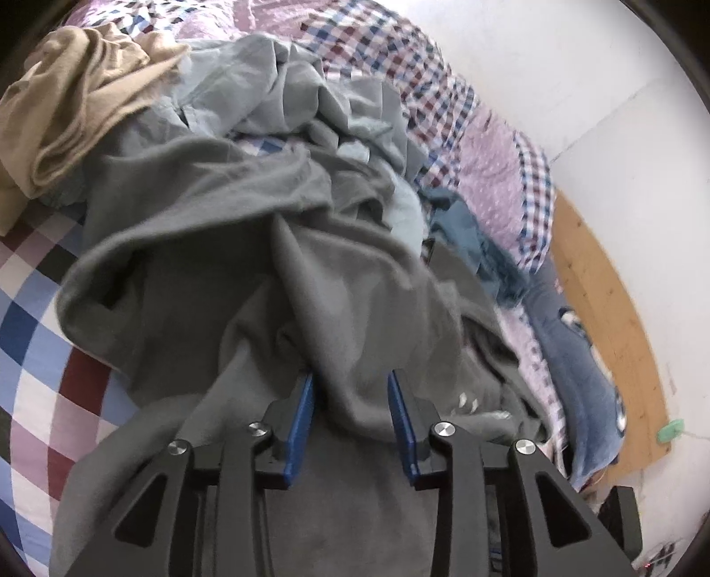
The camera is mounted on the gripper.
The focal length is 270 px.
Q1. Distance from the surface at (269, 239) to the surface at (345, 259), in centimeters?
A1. approximately 4.5 centimeters

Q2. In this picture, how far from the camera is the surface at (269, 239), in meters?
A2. approximately 0.128 meters

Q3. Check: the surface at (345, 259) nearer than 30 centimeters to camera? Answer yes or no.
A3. yes

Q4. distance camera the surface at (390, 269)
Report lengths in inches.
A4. approximately 6.4 inches

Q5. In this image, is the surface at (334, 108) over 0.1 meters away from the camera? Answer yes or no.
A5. yes

